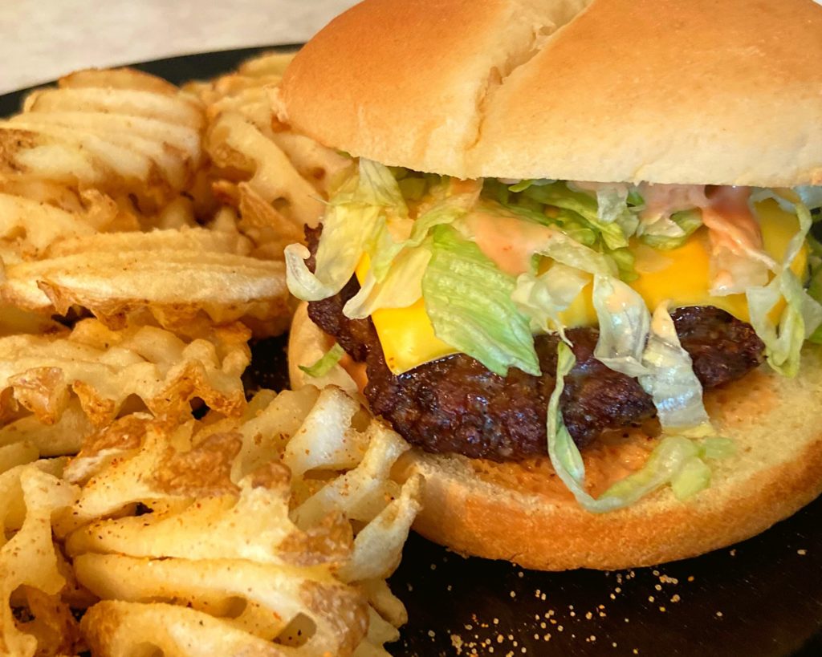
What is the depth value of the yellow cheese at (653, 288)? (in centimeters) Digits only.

25.9

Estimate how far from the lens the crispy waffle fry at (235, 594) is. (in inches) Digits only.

8.8

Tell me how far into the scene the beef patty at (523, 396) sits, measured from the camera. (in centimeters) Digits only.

25.4

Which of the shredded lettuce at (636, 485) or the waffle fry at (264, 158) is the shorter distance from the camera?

shredded lettuce

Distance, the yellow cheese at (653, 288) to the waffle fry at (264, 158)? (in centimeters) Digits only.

11.1

